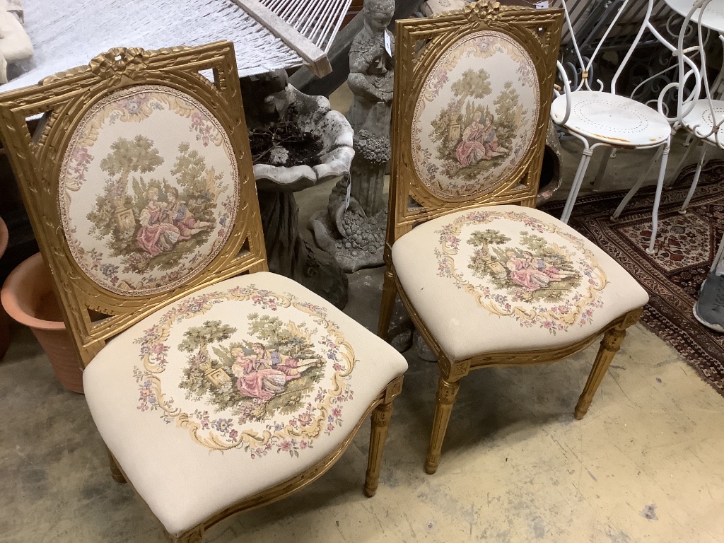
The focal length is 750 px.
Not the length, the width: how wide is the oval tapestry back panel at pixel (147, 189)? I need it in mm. About 291 millimetres
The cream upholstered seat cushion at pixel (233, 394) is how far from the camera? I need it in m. About 1.184 metres
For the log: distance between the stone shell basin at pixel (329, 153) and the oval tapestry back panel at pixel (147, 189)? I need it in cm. About 45.9 centimetres
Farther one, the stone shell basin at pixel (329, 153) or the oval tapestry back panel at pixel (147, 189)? The stone shell basin
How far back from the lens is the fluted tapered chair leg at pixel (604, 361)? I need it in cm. About 158.3 centimetres
